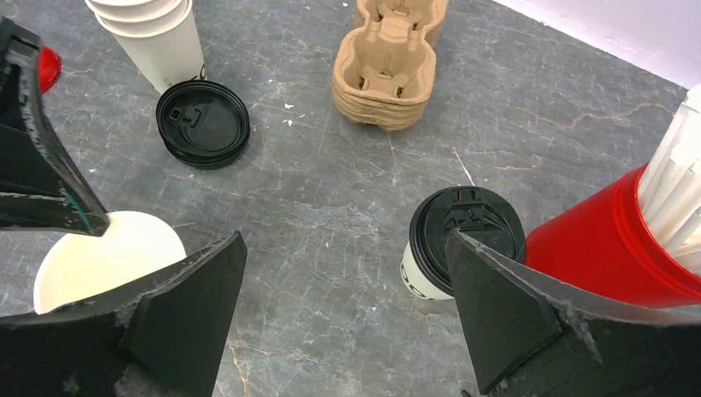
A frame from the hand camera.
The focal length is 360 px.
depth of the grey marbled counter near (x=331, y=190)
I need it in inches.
15.8 inches.
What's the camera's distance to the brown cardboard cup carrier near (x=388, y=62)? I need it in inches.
16.3 inches.
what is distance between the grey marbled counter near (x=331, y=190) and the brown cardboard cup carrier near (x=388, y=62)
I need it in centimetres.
16.4 centimetres.
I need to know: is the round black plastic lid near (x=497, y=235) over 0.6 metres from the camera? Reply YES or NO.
NO.
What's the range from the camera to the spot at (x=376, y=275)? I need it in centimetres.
36.7 centimetres.
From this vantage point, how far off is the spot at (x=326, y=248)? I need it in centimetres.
37.4 centimetres.
